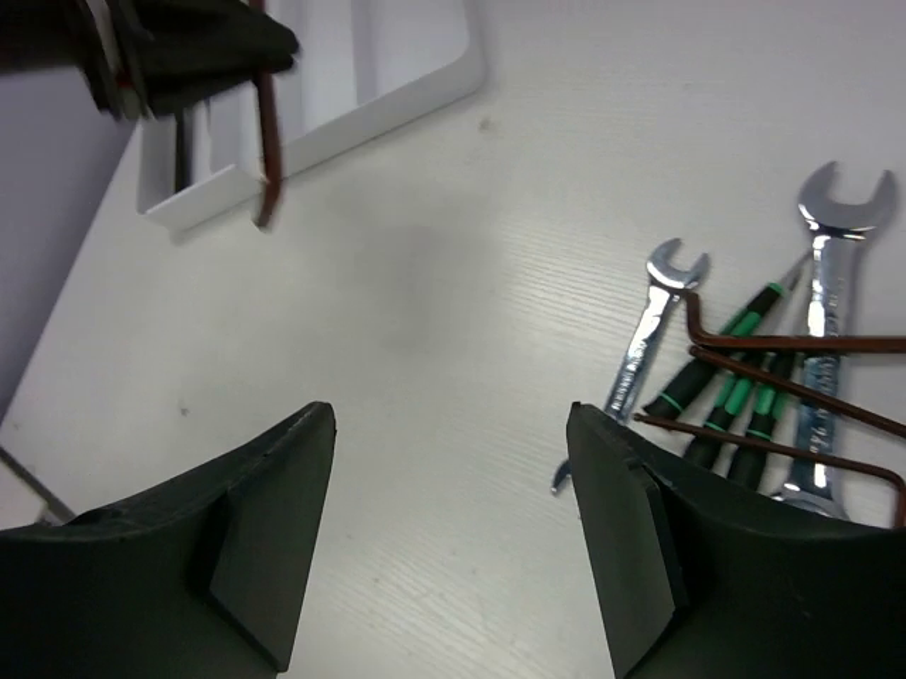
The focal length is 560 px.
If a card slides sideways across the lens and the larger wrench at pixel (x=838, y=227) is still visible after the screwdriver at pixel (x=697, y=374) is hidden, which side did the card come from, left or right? left
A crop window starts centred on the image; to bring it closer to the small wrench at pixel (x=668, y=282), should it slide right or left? right
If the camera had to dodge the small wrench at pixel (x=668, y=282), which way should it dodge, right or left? left
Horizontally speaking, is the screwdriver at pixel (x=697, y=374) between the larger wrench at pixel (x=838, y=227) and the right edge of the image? no
